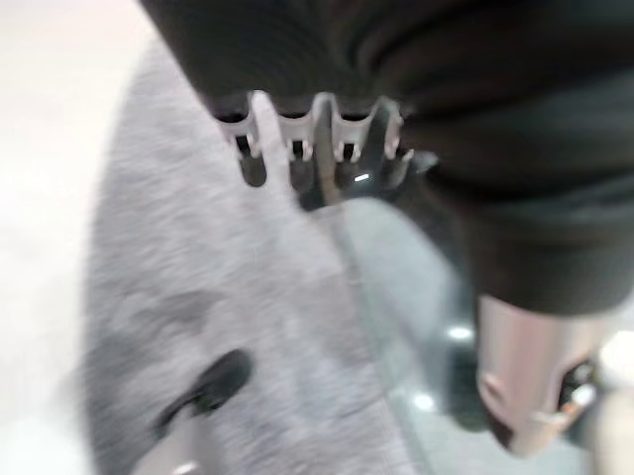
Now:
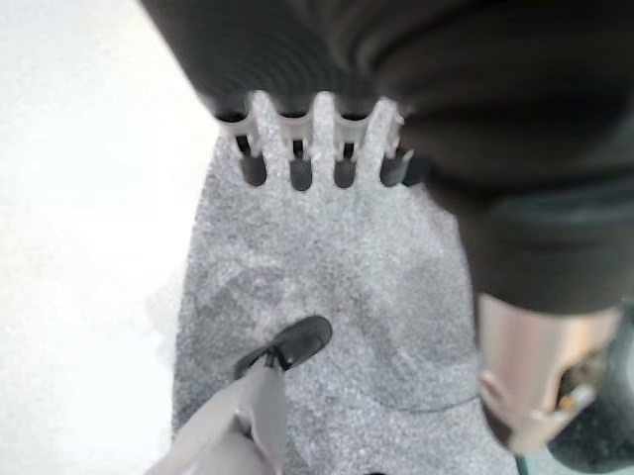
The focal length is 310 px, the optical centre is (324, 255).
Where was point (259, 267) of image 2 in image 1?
[167, 312]
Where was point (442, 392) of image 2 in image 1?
[361, 393]
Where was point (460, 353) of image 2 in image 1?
[372, 354]
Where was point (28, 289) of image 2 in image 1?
out of view
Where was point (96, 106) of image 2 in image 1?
out of view
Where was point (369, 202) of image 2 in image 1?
[275, 229]
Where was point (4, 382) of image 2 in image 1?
out of view
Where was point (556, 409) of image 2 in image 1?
on the gripper
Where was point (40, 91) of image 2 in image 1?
out of view
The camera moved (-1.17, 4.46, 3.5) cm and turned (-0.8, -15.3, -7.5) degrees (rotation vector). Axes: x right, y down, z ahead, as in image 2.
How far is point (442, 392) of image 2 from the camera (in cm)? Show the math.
Same point in image 1: (361, 393)
Lens distortion: small
With the camera's turn undone = (361, 393) rotated by (0.8, 15.3, 7.5) degrees = (429, 406)
Parallax in y = 406 - 392 = 14 px
Pixels from centre = 406 - 255 = 151 px
Depth = (focal length · move down - pixels from centre · move ahead) / parallax = (310 · 4.46 - 151 · 3.5) / 14 = (1382.6 - 528.5) / 14 = 854.1 / 14 = 61.0 cm
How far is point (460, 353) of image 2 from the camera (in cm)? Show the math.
Same point in image 1: (372, 354)
Lens distortion: small
With the camera's turn undone = (372, 354) rotated by (0.8, 15.3, 7.5) degrees = (447, 368)
Parallax in y = 368 - 353 = 15 px
Pixels from centre = 368 - 255 = 113 px
Depth = (focal length · move down - pixels from centre · move ahead) / parallax = (310 · 4.46 - 113 · 3.5) / 15 = (1382.6 - 395.5) / 15 = 987.1 / 15 = 65.8 cm
